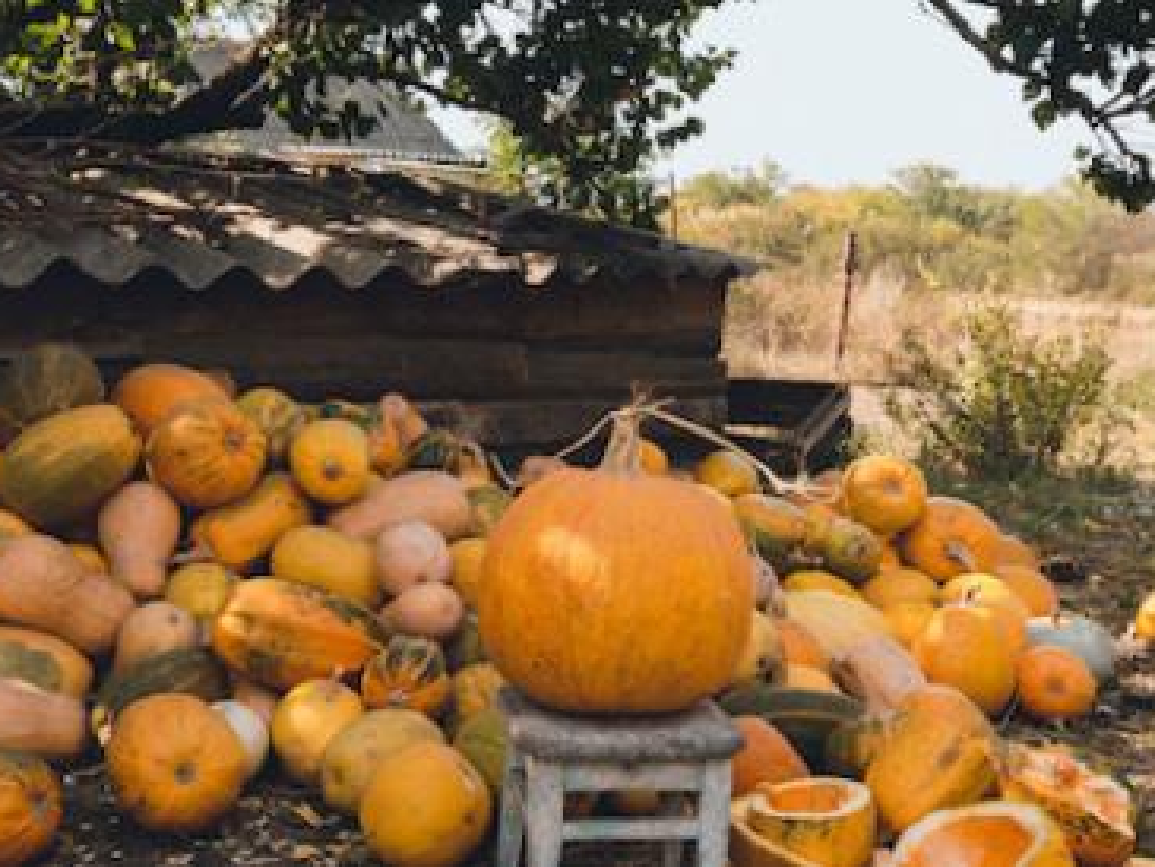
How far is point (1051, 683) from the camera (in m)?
5.992
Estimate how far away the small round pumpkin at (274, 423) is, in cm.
604.3
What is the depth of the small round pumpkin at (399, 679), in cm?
494.9
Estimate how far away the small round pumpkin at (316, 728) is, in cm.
491.0
